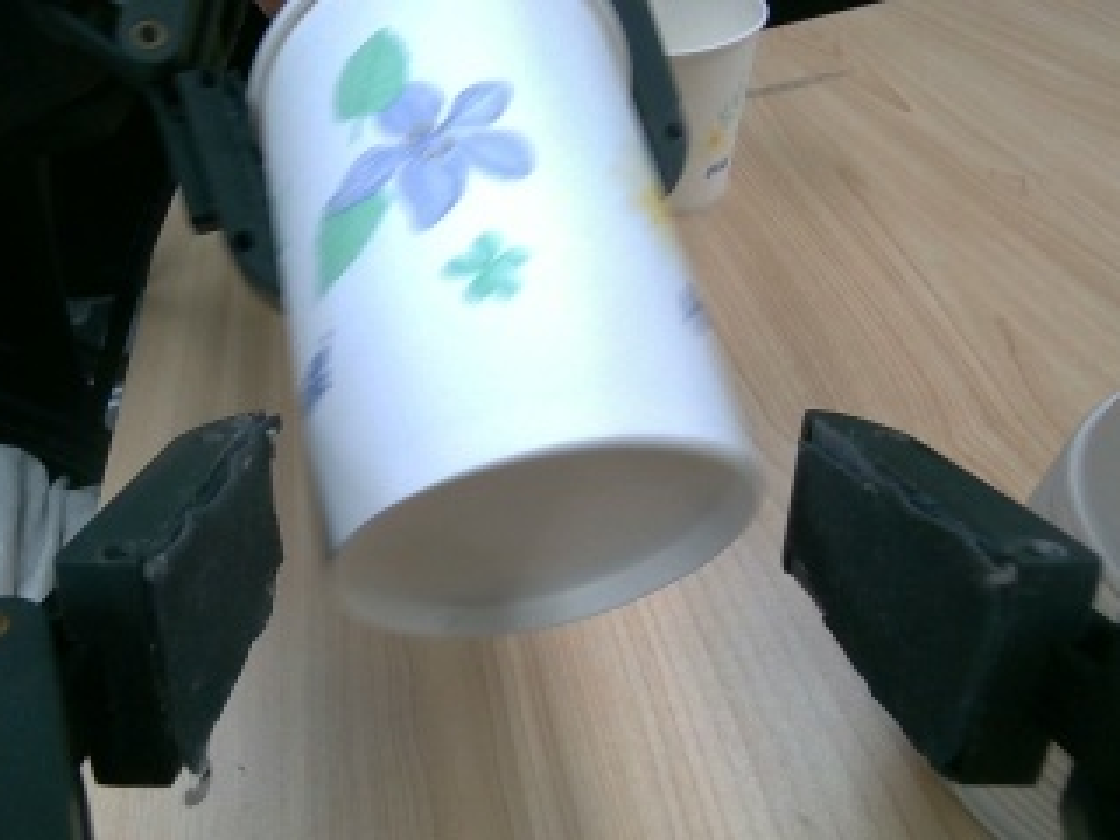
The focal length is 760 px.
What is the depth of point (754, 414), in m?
0.272
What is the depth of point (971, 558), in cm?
6.6
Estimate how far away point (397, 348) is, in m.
0.087
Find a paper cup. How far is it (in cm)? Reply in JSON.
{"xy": [530, 446], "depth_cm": 8.0}
